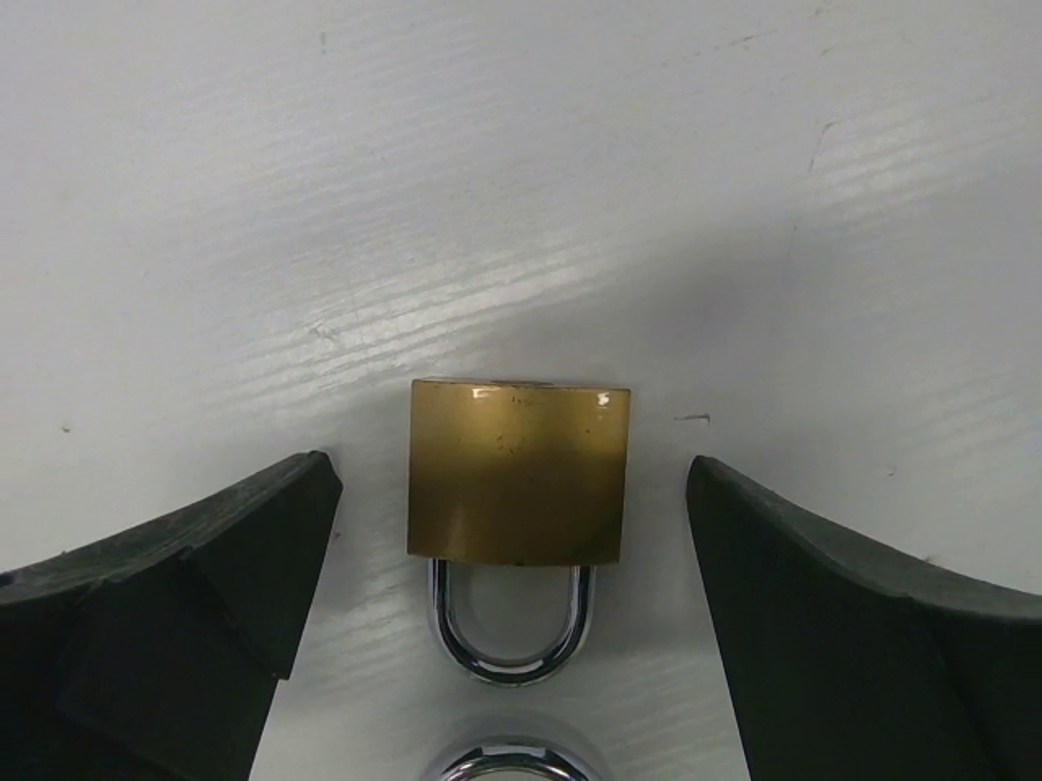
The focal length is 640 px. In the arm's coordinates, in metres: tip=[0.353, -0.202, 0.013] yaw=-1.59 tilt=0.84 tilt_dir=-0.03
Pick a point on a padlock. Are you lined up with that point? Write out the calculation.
Padlock: at (515, 462)
Where the gripper would land if lowered straight down: (508, 465)
Offset right in the image ≈ 0.002 m
Offset up in the image ≈ 0.002 m
Image right, in the arm's axes = (cos(yaw), sin(yaw)) = (cos(-1.59), sin(-1.59)) = (-0.019, -1.000)
Image up, in the arm's axes = (-sin(yaw), cos(yaw)) = (1.000, -0.019)
Move = offset right * image right + offset up * image up = 0.002 * (-0.019, -1.000) + 0.002 * (1.000, -0.019) = (0.002, -0.002) m
Target = tip + move = (0.353, -0.202) + (0.002, -0.002) = (0.355, -0.204) m
Length of the move = sqrt(0.002^2 + (-0.002)^2) = 0.003 m
Lined up (within 0.02 m)? 0.003 < 0.02, so yes
